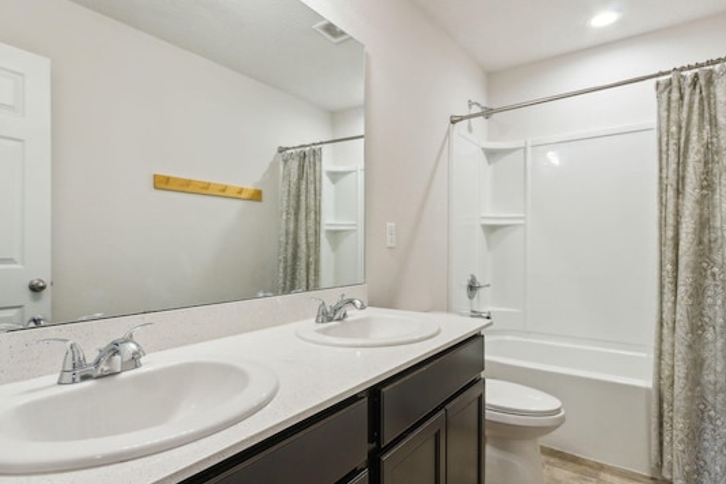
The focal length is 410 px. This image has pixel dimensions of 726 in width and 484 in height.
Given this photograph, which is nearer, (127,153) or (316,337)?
(127,153)

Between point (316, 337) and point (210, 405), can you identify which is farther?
point (316, 337)

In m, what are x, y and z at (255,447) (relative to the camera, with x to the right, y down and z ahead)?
(-0.17, 0.33, 0.63)

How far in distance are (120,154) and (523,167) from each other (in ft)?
9.08

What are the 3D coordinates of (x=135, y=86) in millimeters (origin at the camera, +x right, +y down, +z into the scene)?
(-592, -402, 1032)

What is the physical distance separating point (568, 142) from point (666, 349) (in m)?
1.49

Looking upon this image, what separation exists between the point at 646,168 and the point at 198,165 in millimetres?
2683

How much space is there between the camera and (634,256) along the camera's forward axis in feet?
8.86

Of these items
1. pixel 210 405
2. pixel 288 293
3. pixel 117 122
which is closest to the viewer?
pixel 210 405

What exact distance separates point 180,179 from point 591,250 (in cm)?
267

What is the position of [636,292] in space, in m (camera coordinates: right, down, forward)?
(1.72, 0.32, 2.69)

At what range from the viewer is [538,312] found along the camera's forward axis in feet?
9.87

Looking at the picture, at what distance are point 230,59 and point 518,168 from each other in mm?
2395

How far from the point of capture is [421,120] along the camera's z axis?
2293mm

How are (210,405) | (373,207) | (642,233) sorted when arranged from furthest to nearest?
(642,233)
(373,207)
(210,405)

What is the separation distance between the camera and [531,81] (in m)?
3.08

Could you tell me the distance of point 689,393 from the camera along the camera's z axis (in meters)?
1.95

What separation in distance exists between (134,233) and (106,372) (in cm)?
37

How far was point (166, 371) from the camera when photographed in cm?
88

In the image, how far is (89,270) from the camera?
0.93 m

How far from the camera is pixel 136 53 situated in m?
1.04

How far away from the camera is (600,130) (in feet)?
9.21

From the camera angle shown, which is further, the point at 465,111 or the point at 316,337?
the point at 465,111
